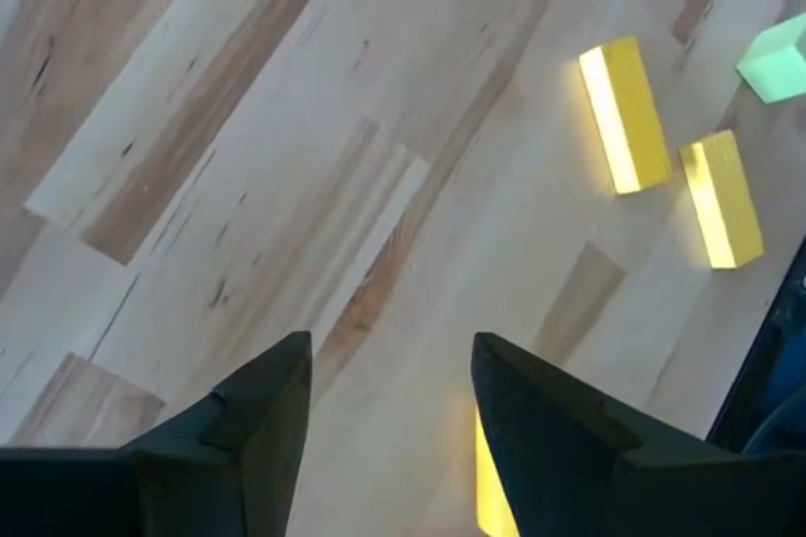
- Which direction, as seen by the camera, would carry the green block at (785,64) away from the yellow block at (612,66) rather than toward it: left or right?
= right
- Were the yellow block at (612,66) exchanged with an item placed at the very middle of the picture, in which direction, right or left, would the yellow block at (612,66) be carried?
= left
